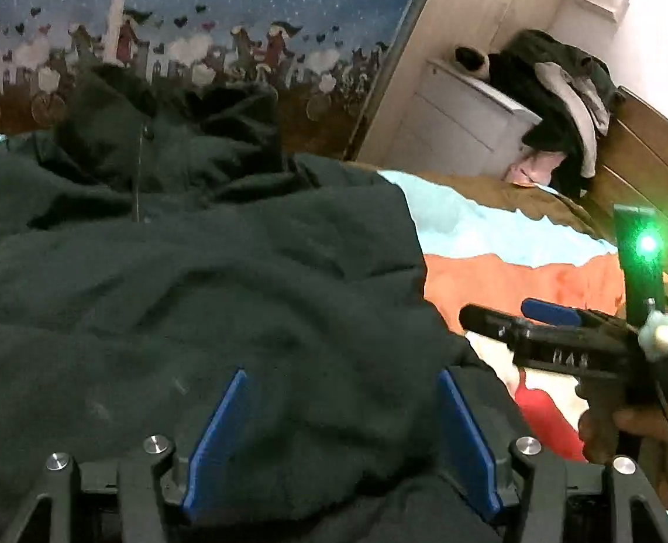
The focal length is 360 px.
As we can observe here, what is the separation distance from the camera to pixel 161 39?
0.594m

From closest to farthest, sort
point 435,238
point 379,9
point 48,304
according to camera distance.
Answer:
point 48,304
point 435,238
point 379,9

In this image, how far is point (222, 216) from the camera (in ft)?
1.030

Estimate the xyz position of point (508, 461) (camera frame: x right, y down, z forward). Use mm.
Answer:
(40, 44, 68)

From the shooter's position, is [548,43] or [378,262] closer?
[378,262]

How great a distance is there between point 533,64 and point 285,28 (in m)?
0.911

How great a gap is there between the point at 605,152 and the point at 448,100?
25.43 inches

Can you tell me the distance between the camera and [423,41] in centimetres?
97.9

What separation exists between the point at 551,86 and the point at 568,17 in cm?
53.7

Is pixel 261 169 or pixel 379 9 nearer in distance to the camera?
pixel 261 169

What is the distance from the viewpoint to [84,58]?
52.6 centimetres

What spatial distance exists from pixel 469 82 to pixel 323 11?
0.488 m

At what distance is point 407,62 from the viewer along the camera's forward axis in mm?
1026

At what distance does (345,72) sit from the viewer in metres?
0.932

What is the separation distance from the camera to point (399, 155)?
1249 millimetres

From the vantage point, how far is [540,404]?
12.99 inches

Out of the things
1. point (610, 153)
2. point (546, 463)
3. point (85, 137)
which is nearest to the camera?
point (546, 463)

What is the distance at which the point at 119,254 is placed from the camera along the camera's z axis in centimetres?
24.2

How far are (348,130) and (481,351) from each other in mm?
968

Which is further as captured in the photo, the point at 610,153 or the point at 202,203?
the point at 610,153

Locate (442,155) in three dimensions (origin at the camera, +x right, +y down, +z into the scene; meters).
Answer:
(0.349, -0.376, 1.076)

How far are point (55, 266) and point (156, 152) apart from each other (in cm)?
14.9

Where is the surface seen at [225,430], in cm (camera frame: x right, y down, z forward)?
(-3.0, 4.4, 8.8)
